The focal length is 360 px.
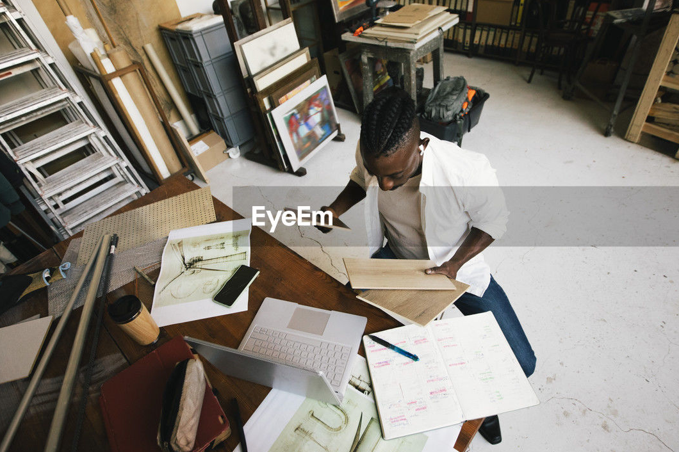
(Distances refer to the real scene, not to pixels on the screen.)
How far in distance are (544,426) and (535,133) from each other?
249cm

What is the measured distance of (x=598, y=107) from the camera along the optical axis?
3.33 meters

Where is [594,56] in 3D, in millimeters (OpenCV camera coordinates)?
(2603, -1725, 3483)

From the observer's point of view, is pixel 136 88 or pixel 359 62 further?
pixel 359 62

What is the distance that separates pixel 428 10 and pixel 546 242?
6.94ft

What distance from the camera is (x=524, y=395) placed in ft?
2.86

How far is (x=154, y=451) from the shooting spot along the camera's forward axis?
0.84 meters

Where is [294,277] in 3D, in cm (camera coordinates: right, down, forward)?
(-15, 17, 120)

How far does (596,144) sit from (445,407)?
3.00 metres

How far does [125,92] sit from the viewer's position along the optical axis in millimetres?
2575

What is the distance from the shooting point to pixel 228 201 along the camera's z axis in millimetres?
2880

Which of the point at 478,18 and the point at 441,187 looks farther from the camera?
the point at 478,18

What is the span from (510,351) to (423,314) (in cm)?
25

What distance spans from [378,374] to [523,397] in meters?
0.36

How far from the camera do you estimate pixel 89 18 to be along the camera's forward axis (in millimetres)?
2707

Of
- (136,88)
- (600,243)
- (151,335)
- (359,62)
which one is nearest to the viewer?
(151,335)

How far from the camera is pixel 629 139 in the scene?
2.87m

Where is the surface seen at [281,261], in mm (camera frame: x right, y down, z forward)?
(-198, 122, 1261)

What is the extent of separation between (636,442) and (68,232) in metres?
3.25

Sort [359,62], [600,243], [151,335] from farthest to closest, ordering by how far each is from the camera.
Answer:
1. [359,62]
2. [600,243]
3. [151,335]

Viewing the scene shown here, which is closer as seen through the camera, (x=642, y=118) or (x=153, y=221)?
(x=153, y=221)

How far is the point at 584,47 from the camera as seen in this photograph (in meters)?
3.63

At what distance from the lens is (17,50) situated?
6.73ft
